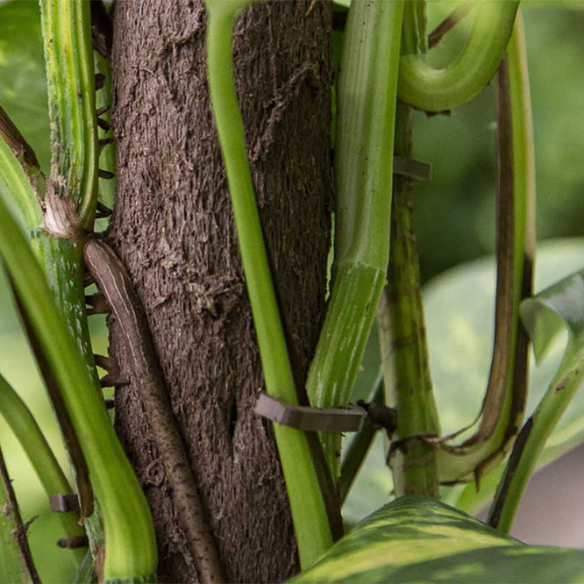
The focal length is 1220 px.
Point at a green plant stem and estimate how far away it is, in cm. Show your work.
Pixel: (510, 279)
Edge pixels: (479, 475), (521, 19)
Size in the image = √((521 − 479)² + (475 − 19)²) = 458 px
Physical size ≈ 11.8 cm
Depth = focal length × physical size / size in the image = 1220 × 11.8 / 458 = 31.4 cm
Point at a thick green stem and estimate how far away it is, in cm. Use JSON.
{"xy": [71, 384], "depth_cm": 23.8}
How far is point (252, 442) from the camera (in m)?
0.262
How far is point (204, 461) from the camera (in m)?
0.265
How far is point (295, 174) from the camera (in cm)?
26.7
